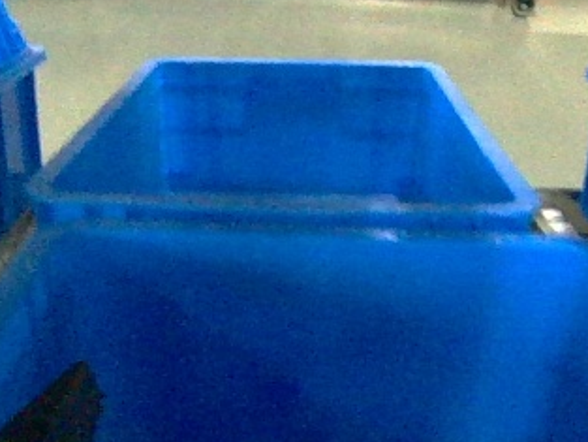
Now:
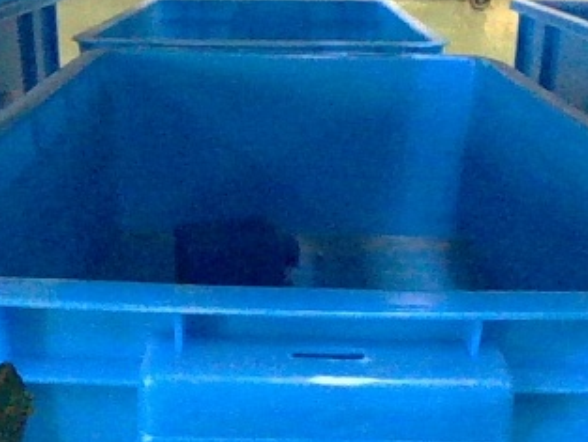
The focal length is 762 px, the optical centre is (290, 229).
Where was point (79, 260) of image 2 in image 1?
out of view
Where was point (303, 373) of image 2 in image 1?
out of view
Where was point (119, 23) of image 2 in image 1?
[102, 129]
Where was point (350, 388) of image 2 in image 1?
out of view
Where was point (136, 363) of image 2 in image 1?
out of view
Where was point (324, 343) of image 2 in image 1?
out of view
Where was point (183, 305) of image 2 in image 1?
out of view
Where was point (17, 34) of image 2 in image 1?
out of view
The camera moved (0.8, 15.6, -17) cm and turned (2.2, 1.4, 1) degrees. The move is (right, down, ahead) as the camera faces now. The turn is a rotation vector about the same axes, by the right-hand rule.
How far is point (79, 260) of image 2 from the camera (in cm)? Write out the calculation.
Match in image 1: out of view, so can't triangulate
Depth by eye ≈ 50.9 cm
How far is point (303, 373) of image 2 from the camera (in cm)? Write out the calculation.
Match in image 1: out of view, so can't triangulate
Depth by eye ≈ 20.3 cm
